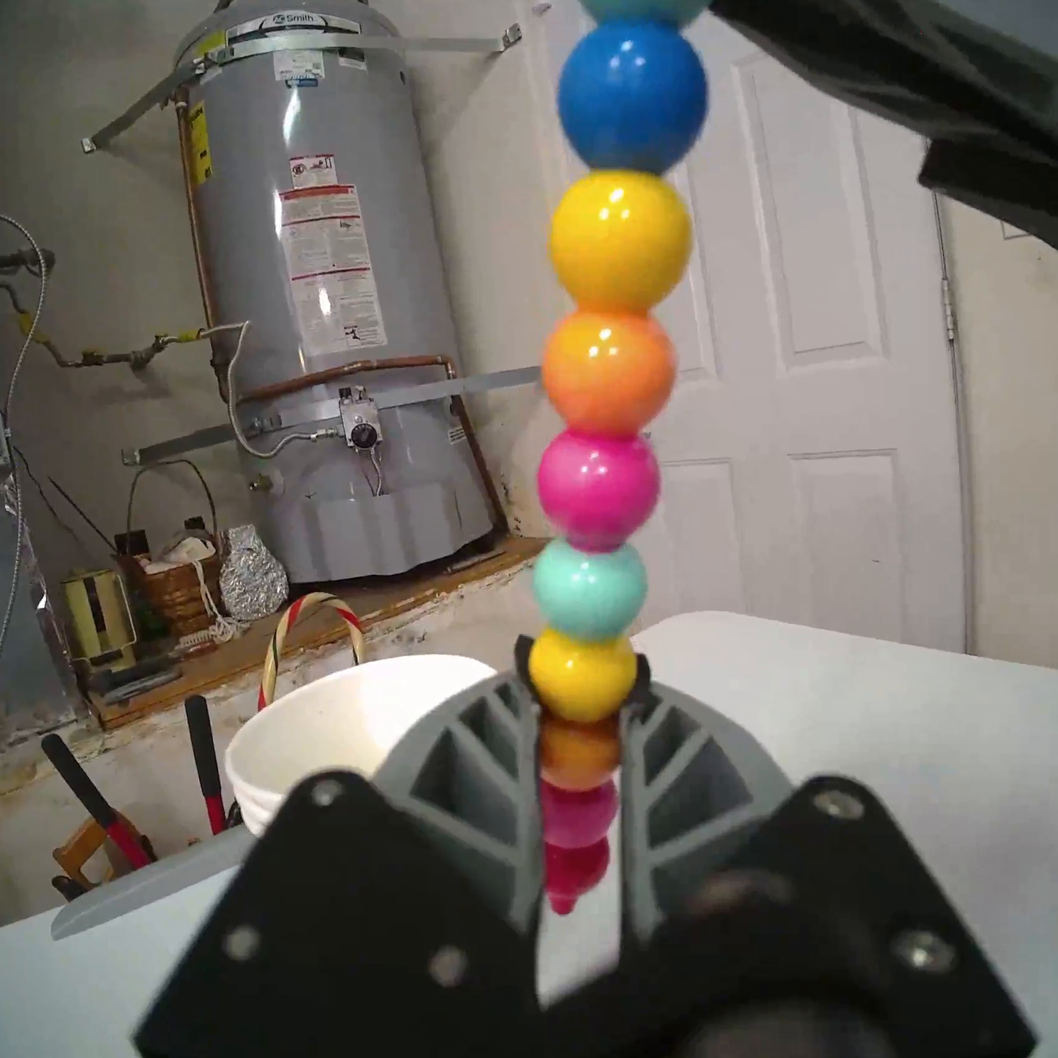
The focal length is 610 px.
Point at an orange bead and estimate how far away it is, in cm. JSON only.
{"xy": [608, 365], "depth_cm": 7.5}
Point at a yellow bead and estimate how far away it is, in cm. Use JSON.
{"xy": [619, 231], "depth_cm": 7.0}
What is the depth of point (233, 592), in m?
1.341
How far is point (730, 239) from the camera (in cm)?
122.8
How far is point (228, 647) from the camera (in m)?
1.180
